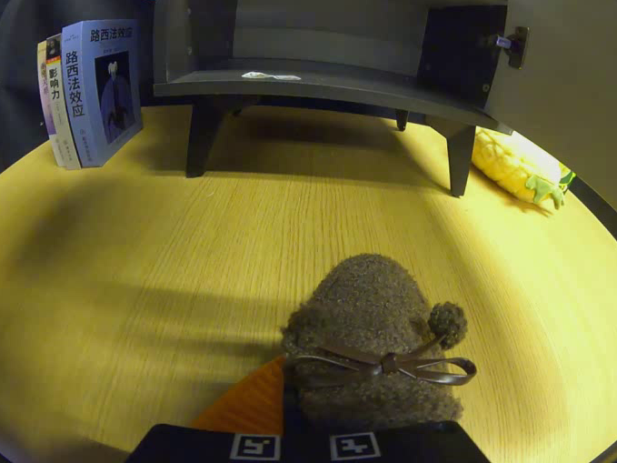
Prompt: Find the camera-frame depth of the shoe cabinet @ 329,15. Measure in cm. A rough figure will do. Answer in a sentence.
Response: It's roughly 37 centimetres from the lens.

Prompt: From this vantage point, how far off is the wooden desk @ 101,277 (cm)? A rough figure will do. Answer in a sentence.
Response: That's 19 centimetres.

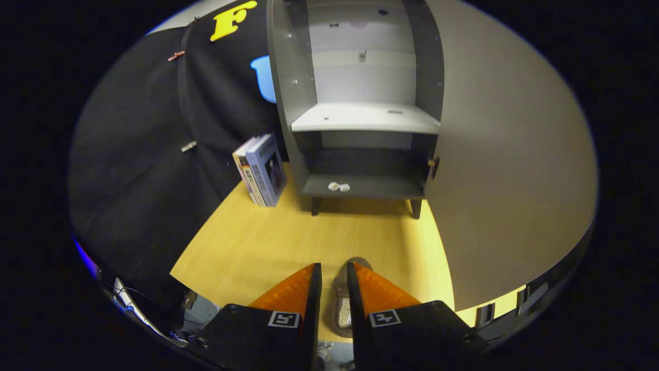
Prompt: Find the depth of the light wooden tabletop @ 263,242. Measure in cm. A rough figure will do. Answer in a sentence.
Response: It's roughly 49 centimetres from the lens.

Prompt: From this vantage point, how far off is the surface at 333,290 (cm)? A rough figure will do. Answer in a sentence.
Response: That's 35 centimetres.

